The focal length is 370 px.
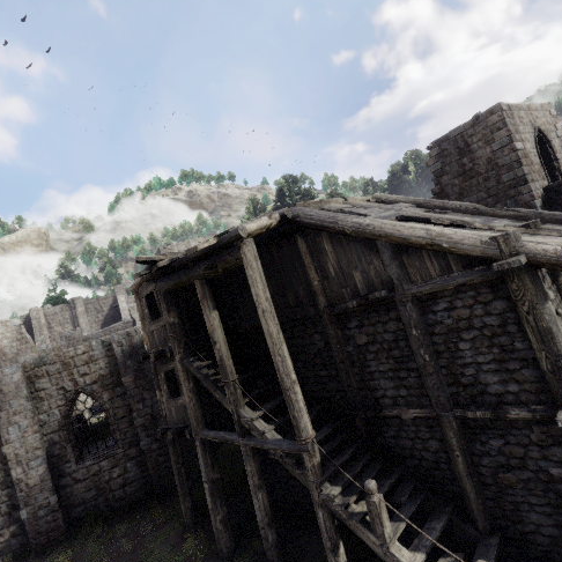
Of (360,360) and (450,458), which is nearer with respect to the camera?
(450,458)

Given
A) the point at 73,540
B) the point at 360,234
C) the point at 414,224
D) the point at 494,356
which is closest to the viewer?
the point at 494,356

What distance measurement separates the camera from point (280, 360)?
29.9 feet

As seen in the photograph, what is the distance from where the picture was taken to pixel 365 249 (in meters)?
9.59

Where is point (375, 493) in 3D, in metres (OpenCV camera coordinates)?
(1.96, 4.46, 8.03)

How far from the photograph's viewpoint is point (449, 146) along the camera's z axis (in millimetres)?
20799

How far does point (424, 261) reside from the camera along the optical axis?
868 centimetres

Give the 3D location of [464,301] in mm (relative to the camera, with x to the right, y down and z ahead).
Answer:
(3948, 425, 8235)

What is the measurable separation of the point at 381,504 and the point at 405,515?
1.11 metres

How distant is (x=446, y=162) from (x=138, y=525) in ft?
76.3

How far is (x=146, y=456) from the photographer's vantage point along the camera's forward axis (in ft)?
54.8

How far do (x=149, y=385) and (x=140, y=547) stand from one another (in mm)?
6083

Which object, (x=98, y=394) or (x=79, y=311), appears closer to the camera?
(x=98, y=394)

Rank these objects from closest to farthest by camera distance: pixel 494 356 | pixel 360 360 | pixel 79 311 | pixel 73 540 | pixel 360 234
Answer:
pixel 494 356, pixel 360 234, pixel 360 360, pixel 73 540, pixel 79 311

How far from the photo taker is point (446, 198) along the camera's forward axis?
21688mm

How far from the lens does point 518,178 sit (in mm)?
18527

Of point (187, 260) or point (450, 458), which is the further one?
point (187, 260)

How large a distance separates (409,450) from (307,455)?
2742mm

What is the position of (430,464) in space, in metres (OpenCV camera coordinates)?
(3.63, 4.46, 9.36)

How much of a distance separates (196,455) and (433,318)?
613 inches

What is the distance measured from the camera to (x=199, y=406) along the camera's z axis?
12164 mm

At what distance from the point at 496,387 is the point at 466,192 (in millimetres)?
15543

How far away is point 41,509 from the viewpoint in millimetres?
15034
